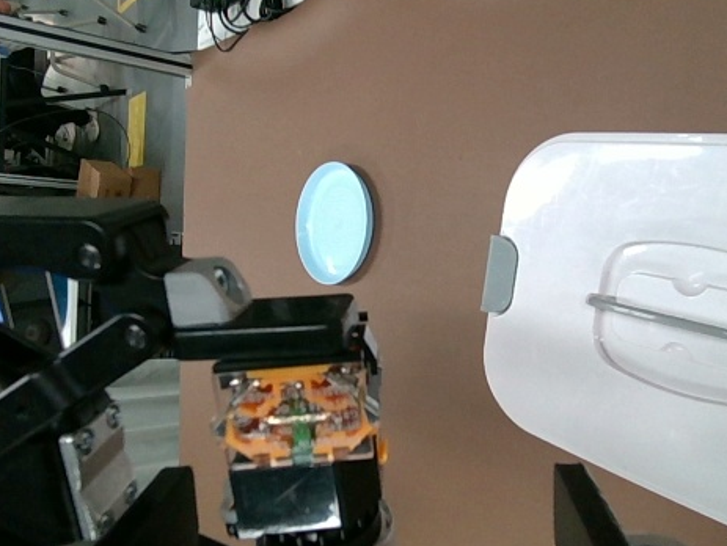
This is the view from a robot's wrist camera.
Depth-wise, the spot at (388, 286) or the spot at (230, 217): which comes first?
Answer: the spot at (388, 286)
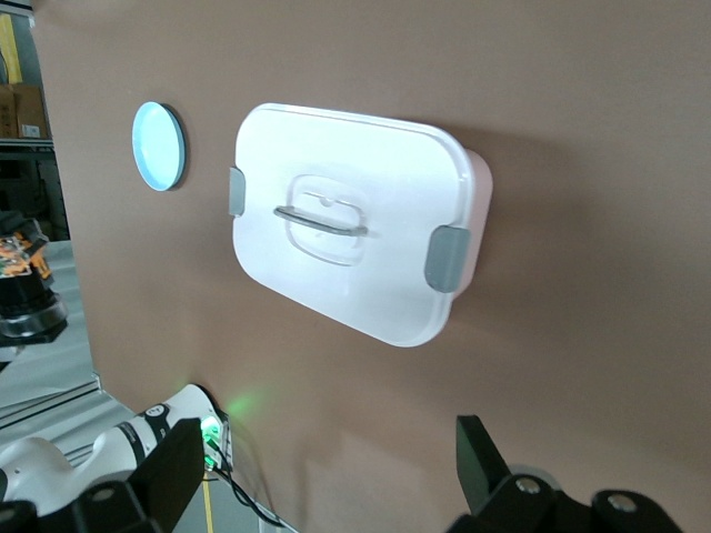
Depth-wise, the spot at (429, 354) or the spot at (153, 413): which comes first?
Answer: the spot at (429, 354)
